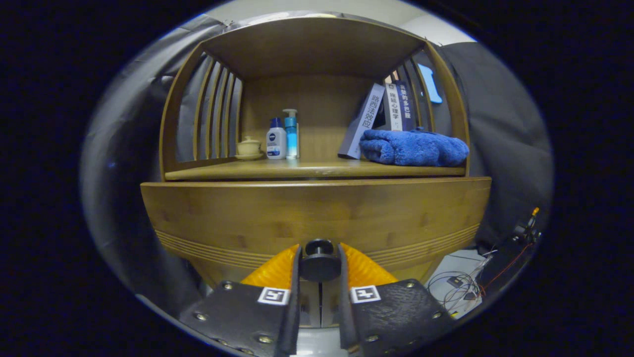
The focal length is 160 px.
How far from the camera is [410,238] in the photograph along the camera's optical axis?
162 mm

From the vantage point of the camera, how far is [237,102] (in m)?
0.446

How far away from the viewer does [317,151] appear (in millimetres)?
533

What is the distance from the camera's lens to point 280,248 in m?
0.156

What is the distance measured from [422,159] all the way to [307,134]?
404 millimetres

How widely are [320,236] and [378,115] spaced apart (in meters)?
0.417

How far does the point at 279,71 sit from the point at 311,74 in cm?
12.0

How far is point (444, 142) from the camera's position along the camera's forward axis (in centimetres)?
18.6

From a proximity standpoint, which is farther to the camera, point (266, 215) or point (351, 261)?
point (266, 215)

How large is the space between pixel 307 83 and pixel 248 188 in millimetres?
539

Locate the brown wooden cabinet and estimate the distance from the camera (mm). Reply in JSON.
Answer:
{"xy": [317, 208], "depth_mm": 148}

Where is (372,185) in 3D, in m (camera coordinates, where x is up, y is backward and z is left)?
(-0.001, -0.145, -0.048)

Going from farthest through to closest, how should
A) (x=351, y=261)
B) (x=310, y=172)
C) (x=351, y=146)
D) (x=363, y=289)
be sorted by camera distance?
(x=351, y=146), (x=310, y=172), (x=351, y=261), (x=363, y=289)

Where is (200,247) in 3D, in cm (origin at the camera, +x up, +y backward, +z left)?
(-9.4, -15.4, 15.8)

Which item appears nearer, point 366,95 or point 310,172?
point 310,172

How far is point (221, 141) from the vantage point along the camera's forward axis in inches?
15.54

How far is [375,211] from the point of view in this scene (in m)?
0.151

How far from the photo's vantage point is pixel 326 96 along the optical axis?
1.611ft
